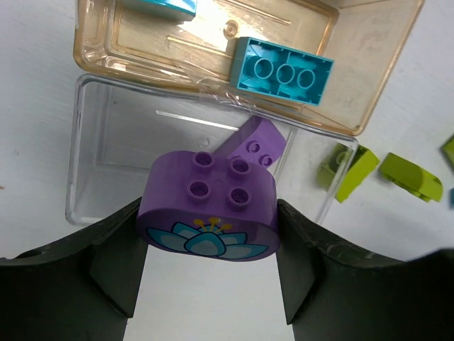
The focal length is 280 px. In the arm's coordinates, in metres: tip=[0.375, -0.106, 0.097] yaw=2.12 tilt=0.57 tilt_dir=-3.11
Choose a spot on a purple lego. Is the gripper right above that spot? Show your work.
Purple lego: at (208, 205)
Spot straight below the gripper: (211, 204)
Offset right in the picture ≈ -0.010 m
Offset up in the picture ≈ 0.019 m
Picture right, in the arm's axes = (cos(yaw), sin(yaw)) = (cos(2.12), sin(2.12)) = (-0.522, 0.853)
Picture up, in the arm's axes = (-sin(yaw), cos(yaw)) = (-0.853, -0.522)
Move = offset right * picture right + offset up * picture up = -0.010 * (-0.522, 0.853) + 0.019 * (-0.853, -0.522) = (-0.011, -0.018) m
Target = tip + move = (0.375, -0.106) + (-0.011, -0.018) = (0.364, -0.124) m
Distance to move = sqrt((-0.011)^2 + (-0.018)^2) = 0.021 m
Lined up (within 0.02 m)? 0.021 >= 0.02, so no
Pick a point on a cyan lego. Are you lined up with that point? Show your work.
Cyan lego: at (268, 69)
Spot straight below the gripper: (211, 204)
Offset right in the picture ≈ 0.053 m
Offset up in the picture ≈ 0.066 m
Picture right, in the arm's axes = (cos(yaw), sin(yaw)) = (cos(2.12), sin(2.12)) = (-0.522, 0.853)
Picture up, in the arm's axes = (-sin(yaw), cos(yaw)) = (-0.853, -0.522)
Move = offset right * picture right + offset up * picture up = 0.053 * (-0.522, 0.853) + 0.066 * (-0.853, -0.522) = (-0.084, 0.011) m
Target = tip + move = (0.375, -0.106) + (-0.084, 0.011) = (0.291, -0.095) m
Distance to move = sqrt((-0.084)^2 + 0.011^2) = 0.085 m
Lined up (within 0.02 m)? 0.085 >= 0.02, so no
